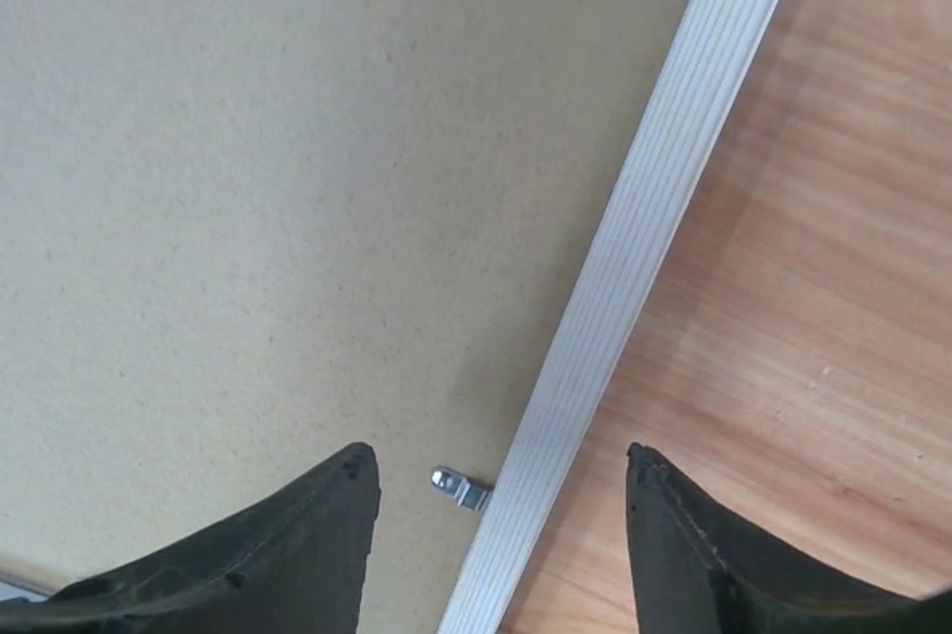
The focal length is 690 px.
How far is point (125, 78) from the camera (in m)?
0.159
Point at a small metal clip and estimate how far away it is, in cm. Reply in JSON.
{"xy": [454, 483], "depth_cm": 19.0}
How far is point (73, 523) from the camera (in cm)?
21.1
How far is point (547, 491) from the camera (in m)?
0.184
